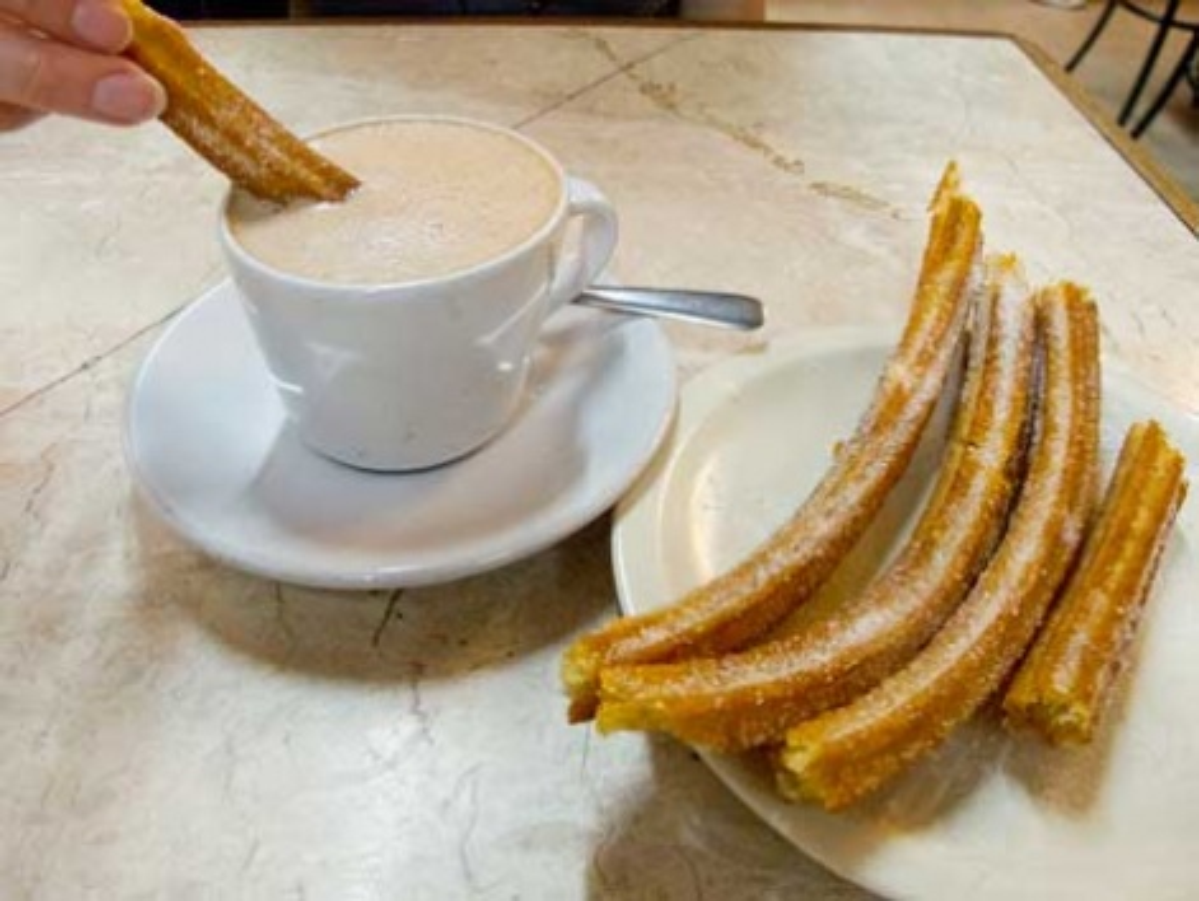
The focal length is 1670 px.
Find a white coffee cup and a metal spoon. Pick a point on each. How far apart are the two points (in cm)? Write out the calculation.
White coffee cup: pixel (418, 337), depth: about 42.3 cm
Metal spoon: pixel (678, 306), depth: about 50.8 cm
Offset in the image plane: about 7.1 cm
Depth offset = 50.8 - 42.3 = 8.5 cm
Distance = sqrt(offset in the image plane^2 + depth offset^2) = sqrt(7.1^2 + 8.5^2) = 11.1 cm
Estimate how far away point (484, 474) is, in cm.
45.5
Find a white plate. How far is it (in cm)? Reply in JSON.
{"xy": [390, 517], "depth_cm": 43.8}
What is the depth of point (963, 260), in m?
0.497
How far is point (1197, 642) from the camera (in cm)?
41.7
